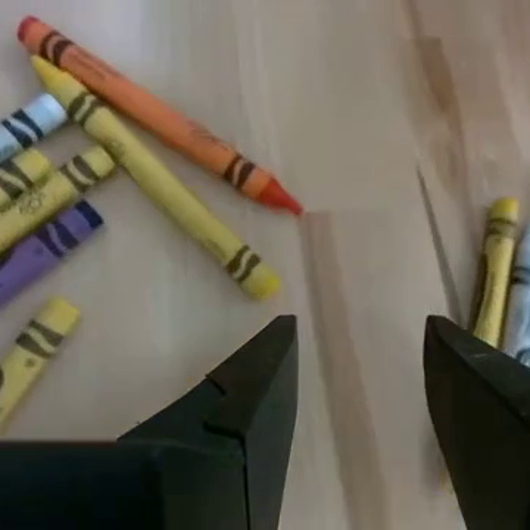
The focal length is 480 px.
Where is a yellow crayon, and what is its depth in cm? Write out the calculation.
Position in the image: (87, 111)
Opposite edges: (32, 57), (271, 294)
Span in the image = √((271 − 32)² + (294 − 57)²) = 337 px
True span ≈ 9.3 cm
Distance from the camera = focal length × true span / span in the image = 480 × 9.3 / 337 = 13.2 cm
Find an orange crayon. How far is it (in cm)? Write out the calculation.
Position in the image: (186, 137)
Opposite edges: (20, 27), (300, 211)
Span in the image = √((300 − 20)² + (211 − 27)²) = 335 px
True span ≈ 9.2 cm
Distance from the camera = focal length × true span / span in the image = 480 × 9.2 / 335 = 13.2 cm
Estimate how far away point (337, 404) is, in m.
0.131
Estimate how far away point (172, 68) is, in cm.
14.4
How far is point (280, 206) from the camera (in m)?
0.140
